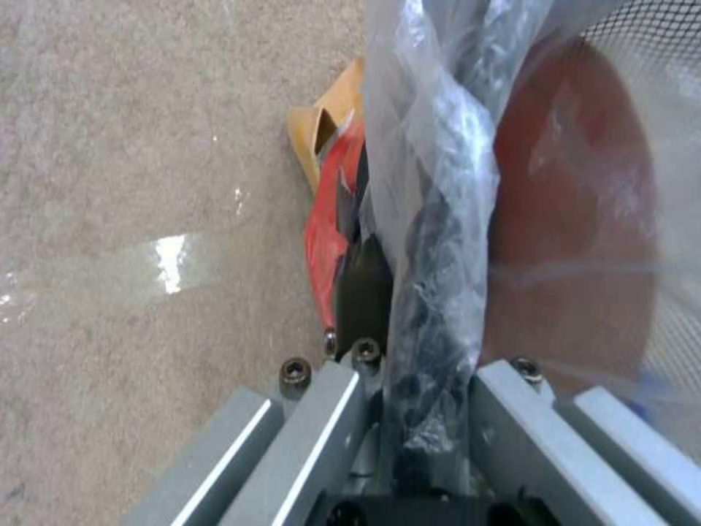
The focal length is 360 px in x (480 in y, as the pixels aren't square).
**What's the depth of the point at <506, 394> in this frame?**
Looks like 8.0 centimeters.

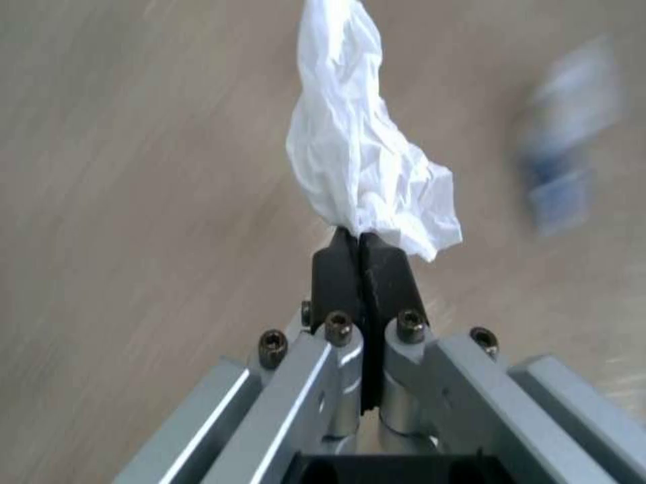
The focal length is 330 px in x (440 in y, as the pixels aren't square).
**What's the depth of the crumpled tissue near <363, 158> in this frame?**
Looks like 13.2 centimeters.

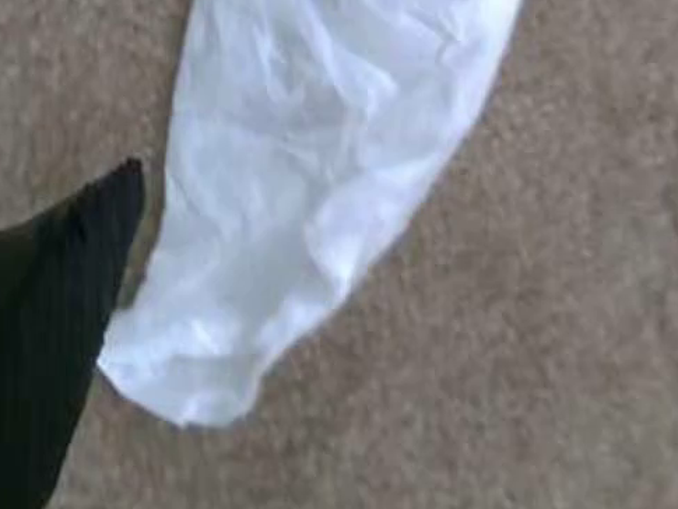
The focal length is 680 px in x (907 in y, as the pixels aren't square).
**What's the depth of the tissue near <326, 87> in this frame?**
Looks like 16.0 centimeters.

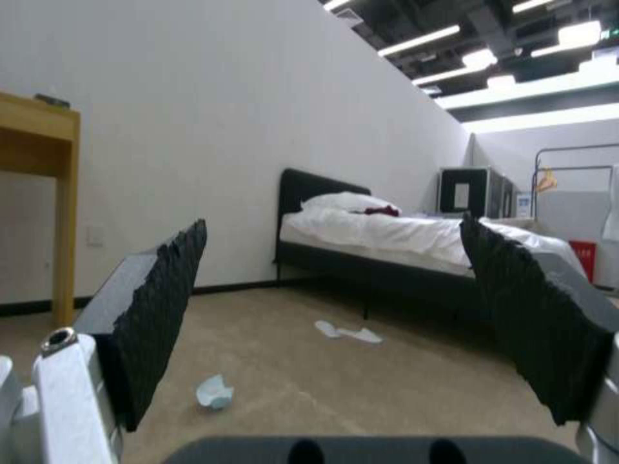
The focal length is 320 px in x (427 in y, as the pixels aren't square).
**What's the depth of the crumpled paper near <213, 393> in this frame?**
Looks like 101.3 centimeters.

